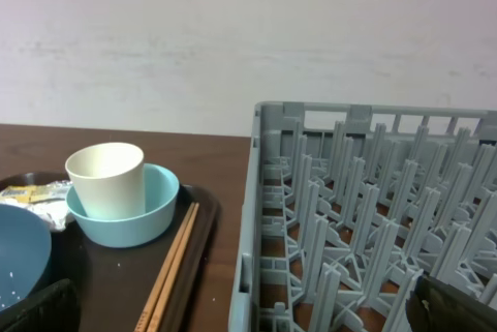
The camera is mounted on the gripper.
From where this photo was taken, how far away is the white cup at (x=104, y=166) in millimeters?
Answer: Seen from the camera, the white cup at (x=104, y=166) lies at a depth of 361 millimetres.
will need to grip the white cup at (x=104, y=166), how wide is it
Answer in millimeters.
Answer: A grasp on the white cup at (x=104, y=166) requires a jaw opening of about 65 millimetres.
